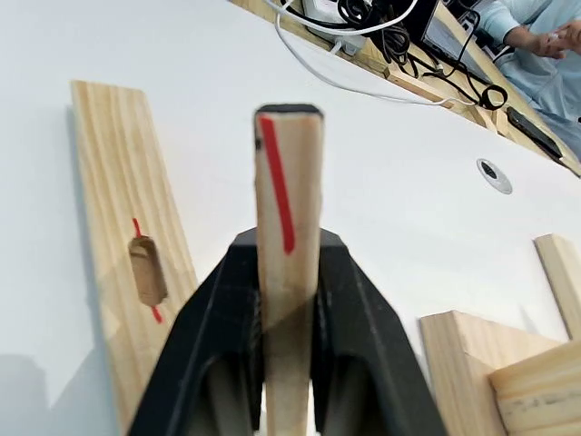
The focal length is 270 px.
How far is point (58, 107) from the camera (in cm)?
17.0
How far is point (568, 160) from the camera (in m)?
0.576
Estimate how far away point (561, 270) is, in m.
0.287
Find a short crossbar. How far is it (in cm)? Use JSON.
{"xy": [289, 182], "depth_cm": 5.4}
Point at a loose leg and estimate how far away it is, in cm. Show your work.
Pixel: (289, 272)
Endpoints: (259, 270), (317, 270)
Size in pixels = 317 - 259 = 58 px
Physical size ≈ 1.3 cm
Depth = focal length · physical size / size in pixels = 270 · 1.3 / 58 = 6.1 cm
